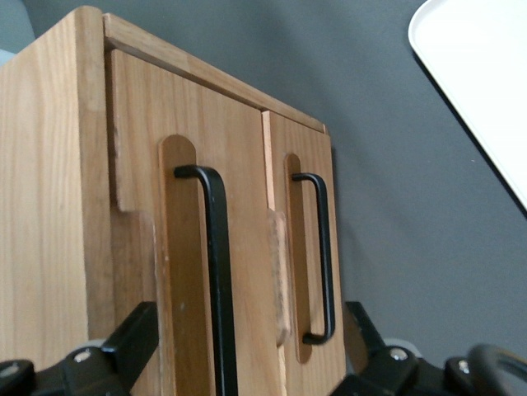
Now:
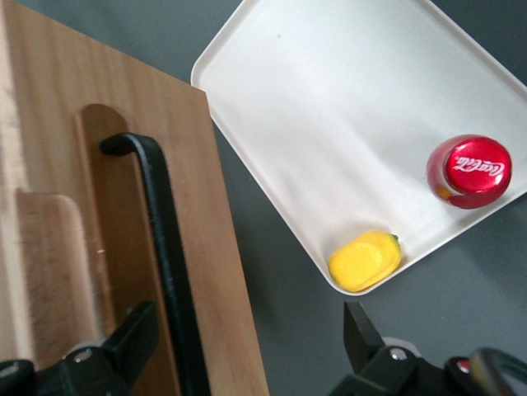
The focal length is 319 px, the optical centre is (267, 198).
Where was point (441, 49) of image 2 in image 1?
out of view
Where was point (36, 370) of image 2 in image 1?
on the gripper
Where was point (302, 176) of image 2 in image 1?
out of view
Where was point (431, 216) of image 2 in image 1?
out of view
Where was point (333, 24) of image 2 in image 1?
out of view
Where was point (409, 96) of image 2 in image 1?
out of view
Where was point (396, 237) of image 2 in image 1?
out of view
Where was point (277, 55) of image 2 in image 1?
out of view
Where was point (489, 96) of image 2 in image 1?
out of view
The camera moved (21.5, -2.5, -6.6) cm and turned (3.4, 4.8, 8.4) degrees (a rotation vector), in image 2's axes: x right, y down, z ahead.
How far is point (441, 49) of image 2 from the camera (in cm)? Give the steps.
Same point in image 1: out of view, so can't triangulate
Depth by eye ≈ 31.8 cm
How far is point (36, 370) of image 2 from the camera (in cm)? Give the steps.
Same point in image 1: it moves with the camera, so can't triangulate
Depth by eye ≈ 11.1 cm
